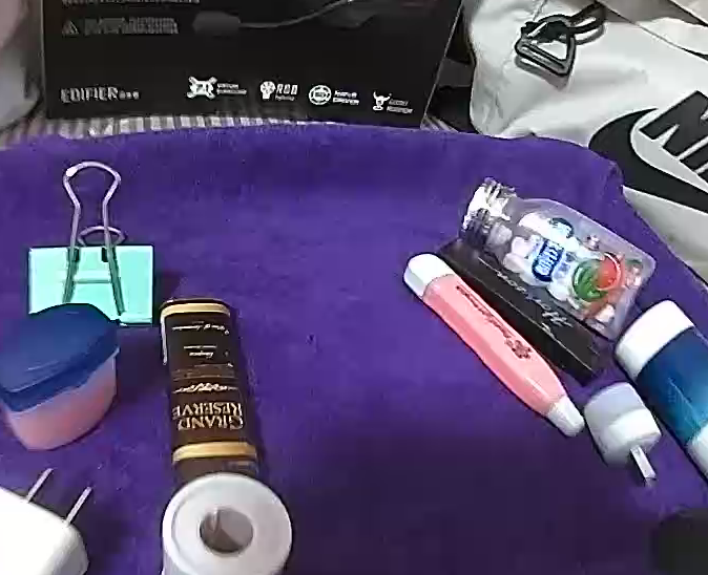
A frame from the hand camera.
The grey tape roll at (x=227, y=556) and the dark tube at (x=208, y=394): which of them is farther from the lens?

the dark tube

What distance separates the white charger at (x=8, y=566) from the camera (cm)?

11.5cm

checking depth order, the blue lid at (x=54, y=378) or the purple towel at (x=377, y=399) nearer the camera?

the blue lid

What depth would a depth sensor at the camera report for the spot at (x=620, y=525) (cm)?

19.6cm

